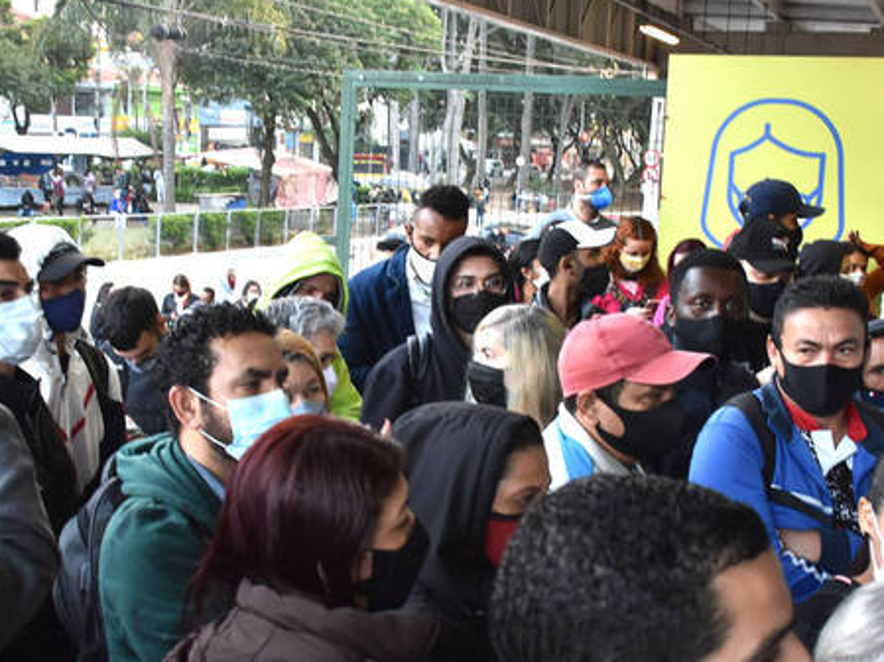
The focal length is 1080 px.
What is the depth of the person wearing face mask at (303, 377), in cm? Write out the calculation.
Edge pixels: (298, 334), (310, 414)
True size ≈ 24.5 cm
Apparent size = √((310 − 298)² + (414 − 334)²) = 81 px
Distance from the camera = focal length × true size / apparent size = 1080 × 24.5 / 81 = 326.7 cm
